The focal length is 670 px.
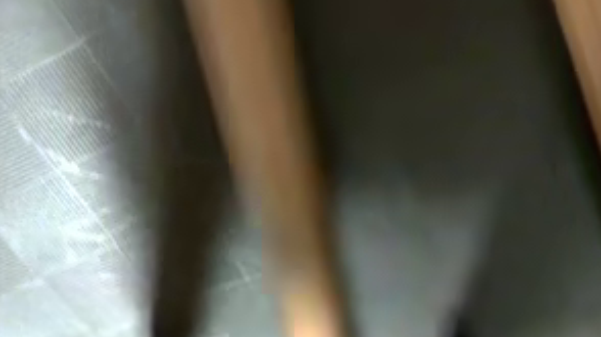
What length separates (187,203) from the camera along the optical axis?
0.272 ft

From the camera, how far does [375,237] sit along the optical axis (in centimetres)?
8.5

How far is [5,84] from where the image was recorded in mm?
75

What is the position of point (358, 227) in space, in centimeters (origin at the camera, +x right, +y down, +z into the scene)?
(0.7, 0.7, 8.4)

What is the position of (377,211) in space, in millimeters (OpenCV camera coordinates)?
(9, 5, 83)

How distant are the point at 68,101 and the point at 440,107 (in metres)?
0.043

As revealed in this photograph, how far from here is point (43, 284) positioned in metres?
0.091

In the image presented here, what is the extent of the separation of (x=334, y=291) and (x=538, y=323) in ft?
0.095

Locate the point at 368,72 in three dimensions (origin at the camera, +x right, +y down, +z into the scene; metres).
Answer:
(0.008, -0.011, 0.073)

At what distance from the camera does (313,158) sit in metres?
0.078

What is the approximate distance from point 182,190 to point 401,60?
1.22 inches

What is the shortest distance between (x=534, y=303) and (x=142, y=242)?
2.08 inches

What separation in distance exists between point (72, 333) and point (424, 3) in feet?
0.218

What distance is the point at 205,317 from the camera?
0.304 feet

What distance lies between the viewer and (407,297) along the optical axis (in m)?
0.090

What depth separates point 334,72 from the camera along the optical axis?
0.241 feet

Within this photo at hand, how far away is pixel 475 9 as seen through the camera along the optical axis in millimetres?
69
